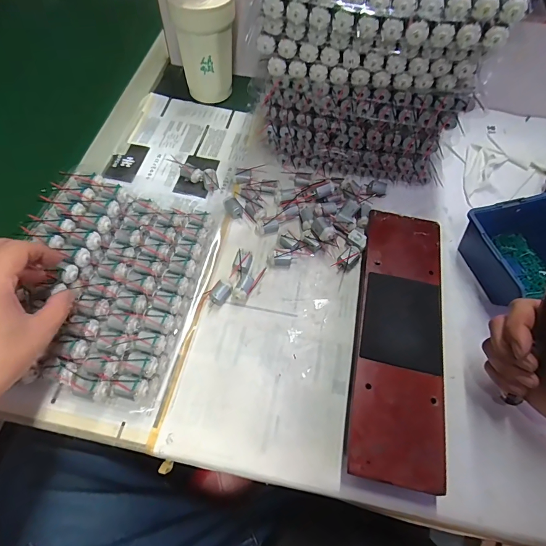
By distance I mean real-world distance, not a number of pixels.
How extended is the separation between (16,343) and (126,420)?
12.9 centimetres

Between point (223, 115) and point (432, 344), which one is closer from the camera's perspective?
point (432, 344)

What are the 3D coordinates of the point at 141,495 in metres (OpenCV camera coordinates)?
(-0.160, 0.270, 0.430)

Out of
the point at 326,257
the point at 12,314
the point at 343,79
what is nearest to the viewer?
the point at 12,314

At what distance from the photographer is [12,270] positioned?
10.59 inches

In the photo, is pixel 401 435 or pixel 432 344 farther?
pixel 432 344

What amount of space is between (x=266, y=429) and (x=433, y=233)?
292 mm

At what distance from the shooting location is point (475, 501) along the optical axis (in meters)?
0.310

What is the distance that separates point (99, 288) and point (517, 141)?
619 mm

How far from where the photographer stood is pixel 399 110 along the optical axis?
39.1 centimetres

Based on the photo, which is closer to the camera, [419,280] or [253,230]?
[419,280]

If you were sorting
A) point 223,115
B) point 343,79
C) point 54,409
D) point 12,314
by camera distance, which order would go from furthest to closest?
point 223,115, point 343,79, point 54,409, point 12,314

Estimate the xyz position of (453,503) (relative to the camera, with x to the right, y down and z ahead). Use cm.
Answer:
(15.8, 20.1, 30.8)

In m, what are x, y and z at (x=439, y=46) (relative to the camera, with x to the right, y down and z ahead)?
(0.154, -0.210, 0.327)

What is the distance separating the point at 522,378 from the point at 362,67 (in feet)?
1.087

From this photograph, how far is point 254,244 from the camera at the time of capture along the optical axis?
44.1 cm

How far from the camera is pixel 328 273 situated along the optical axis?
0.422 m

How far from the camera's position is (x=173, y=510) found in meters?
0.424

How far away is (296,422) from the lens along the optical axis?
343 millimetres

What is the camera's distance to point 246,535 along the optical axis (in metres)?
0.401

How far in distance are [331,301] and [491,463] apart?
21.3cm

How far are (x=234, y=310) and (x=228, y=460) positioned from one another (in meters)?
0.149

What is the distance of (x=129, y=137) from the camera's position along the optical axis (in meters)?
0.521
